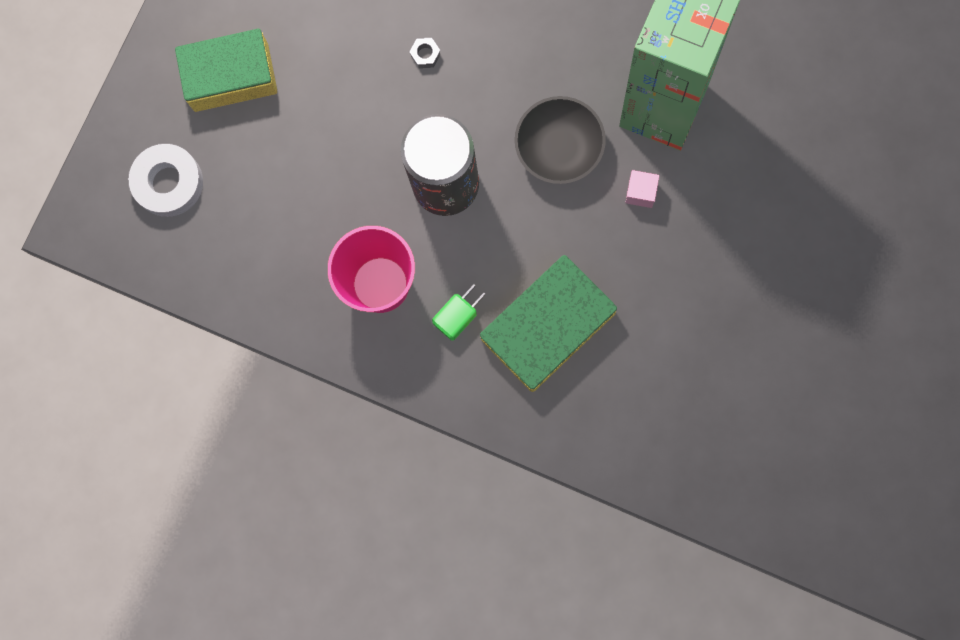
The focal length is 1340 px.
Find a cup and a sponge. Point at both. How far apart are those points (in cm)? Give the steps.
Cup: at (371, 269), depth ≈ 130.6 cm
Sponge: at (226, 70), depth ≈ 131.0 cm
Offset in the image plane ≈ 24.1 cm
Depth offset = 131.0 - 130.6 = 0.4 cm
Distance = sqrt(offset in the image plane^2 + depth offset^2) = sqrt(24.1^2 + 0.4^2) = 24.1 cm
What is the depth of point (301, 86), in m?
1.34
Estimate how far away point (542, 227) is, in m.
1.31
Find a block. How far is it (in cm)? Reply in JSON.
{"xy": [642, 189], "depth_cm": 128.5}
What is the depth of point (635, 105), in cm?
124.7
